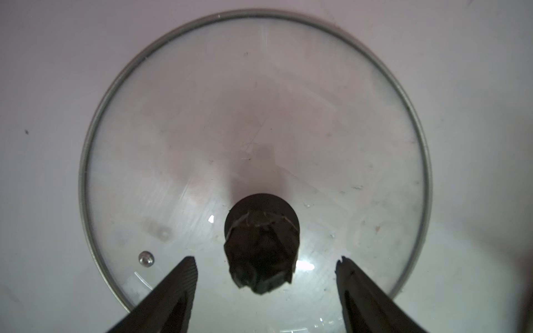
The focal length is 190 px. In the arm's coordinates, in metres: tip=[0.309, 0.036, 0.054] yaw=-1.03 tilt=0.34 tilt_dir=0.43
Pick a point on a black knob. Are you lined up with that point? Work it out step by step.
Black knob: at (261, 242)
Spot straight below the gripper: (267, 269)
Gap right in the picture ≈ -0.002 m
Gap up in the picture ≈ 0.018 m
Picture right, in the arm's axes = (cos(yaw), sin(yaw)) = (cos(-1.03), sin(-1.03)) = (0.515, -0.857)
Picture up, in the arm's axes = (-sin(yaw), cos(yaw)) = (0.857, 0.515)
Move = gap right * picture right + gap up * picture up = -0.002 * (0.515, -0.857) + 0.018 * (0.857, 0.515) = (0.014, 0.011) m
Goal = tip + move = (0.309, 0.036) + (0.014, 0.011) = (0.323, 0.047) m
Length of the move = sqrt(0.014^2 + 0.011^2) = 0.018 m
Lined up (within 0.02 m)? 0.018 < 0.02, so yes
